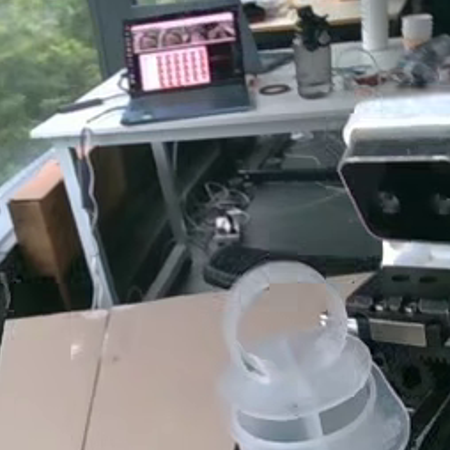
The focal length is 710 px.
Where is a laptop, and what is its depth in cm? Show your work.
Position in the image: (186, 73)
Endpoints: (127, 71), (242, 56)
Apparent size = √((242 - 127)² + (71 - 56)²) = 116 px
Physical size ≈ 26.5 cm
Distance from the camera = focal length × physical size / apparent size = 710 × 26.5 / 116 = 162.2 cm
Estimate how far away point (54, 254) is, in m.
1.283
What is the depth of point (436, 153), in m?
0.209
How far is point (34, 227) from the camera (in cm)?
126.3
